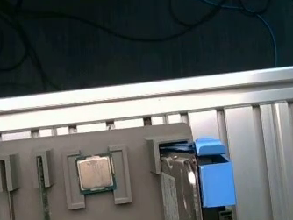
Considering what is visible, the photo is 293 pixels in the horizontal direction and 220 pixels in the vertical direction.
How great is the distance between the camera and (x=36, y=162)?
33.3cm

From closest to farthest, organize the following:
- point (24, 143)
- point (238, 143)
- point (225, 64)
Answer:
point (24, 143), point (238, 143), point (225, 64)

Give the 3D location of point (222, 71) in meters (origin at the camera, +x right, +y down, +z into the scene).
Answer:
(0.265, -0.134, 1.258)

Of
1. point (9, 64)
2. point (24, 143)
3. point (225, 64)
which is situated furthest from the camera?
point (225, 64)

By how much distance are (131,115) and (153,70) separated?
869 millimetres

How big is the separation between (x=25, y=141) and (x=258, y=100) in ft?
0.831

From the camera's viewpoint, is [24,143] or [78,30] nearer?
[24,143]

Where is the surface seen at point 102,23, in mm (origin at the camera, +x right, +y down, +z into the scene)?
(-156, -302, 1228)

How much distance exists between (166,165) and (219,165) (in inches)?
3.53

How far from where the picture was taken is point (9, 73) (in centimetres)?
117.8

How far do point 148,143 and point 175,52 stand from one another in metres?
0.923

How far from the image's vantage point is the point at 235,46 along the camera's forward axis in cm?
127.2

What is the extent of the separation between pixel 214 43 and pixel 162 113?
0.947 m

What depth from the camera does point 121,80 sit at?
121.2 cm

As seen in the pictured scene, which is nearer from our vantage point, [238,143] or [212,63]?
[238,143]

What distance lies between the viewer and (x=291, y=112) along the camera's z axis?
1.288ft

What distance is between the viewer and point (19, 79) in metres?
1.179

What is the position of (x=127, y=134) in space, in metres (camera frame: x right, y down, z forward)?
(-0.020, 0.026, 0.362)

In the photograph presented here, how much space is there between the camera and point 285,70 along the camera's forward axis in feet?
1.293

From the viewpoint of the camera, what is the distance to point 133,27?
1.238 meters

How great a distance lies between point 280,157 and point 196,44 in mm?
918

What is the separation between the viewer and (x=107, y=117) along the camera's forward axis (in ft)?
1.209

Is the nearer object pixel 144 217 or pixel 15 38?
pixel 144 217
